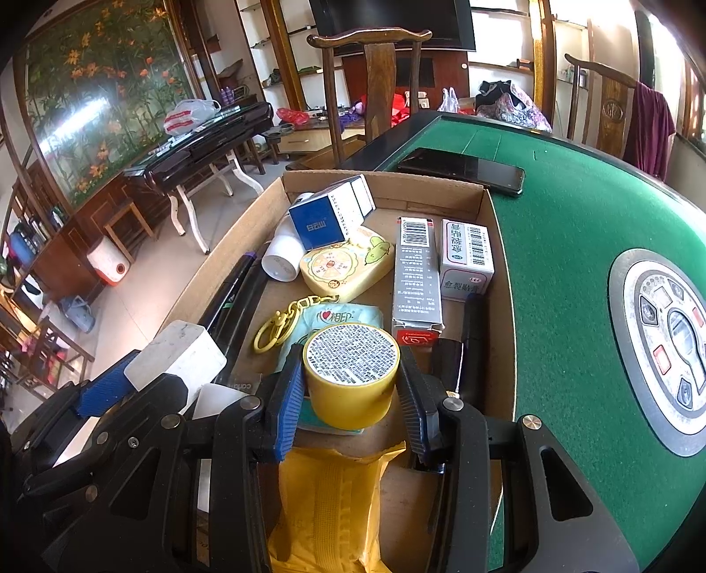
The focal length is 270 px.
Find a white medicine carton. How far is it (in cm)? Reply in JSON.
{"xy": [467, 256], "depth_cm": 15.3}
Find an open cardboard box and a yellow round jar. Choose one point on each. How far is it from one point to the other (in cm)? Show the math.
Open cardboard box: pixel (497, 247), depth: about 15.8 cm
Yellow round jar: pixel (353, 392), depth: about 9.4 cm
Difference in the image plane: about 11.5 cm
Depth difference = 15.8 - 9.4 = 6.4 cm
Distance = sqrt(difference in the image plane^2 + depth difference^2) = sqrt(11.5^2 + 6.4^2) = 13.2 cm
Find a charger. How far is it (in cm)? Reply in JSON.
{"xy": [177, 355], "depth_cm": 11.2}
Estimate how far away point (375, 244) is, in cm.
18.8
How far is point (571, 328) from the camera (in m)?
0.144
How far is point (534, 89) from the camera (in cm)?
114.3
